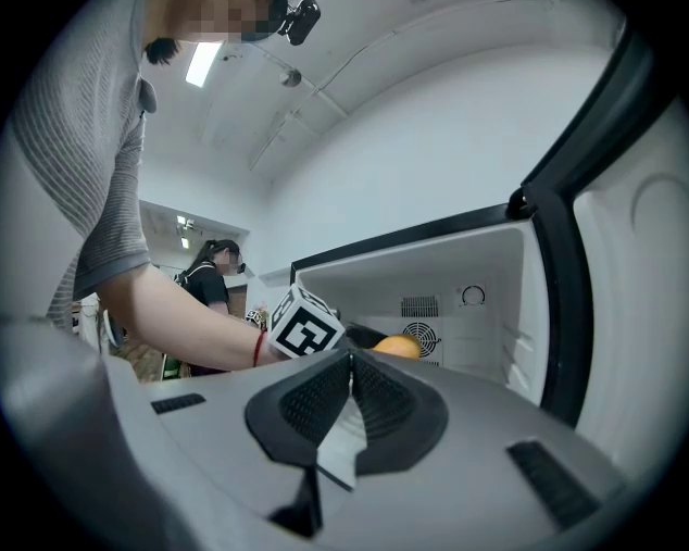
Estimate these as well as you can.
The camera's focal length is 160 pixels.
Operator: am i right that the spot at pixel (309, 339) is further from camera than the fruit at (397, 348)
(yes/no)
Robot: no
Operator: am i right that the spot at pixel (463, 313) is further from camera than the spot at pixel (385, 261)
(yes/no)
Robot: yes
Operator: am i right that the spot at pixel (361, 201) is further from camera than the spot at pixel (288, 328)
(yes/no)
Robot: yes
Operator: am i right that the spot at pixel (350, 238) is further from camera than the spot at pixel (451, 176)
(yes/no)
Robot: yes
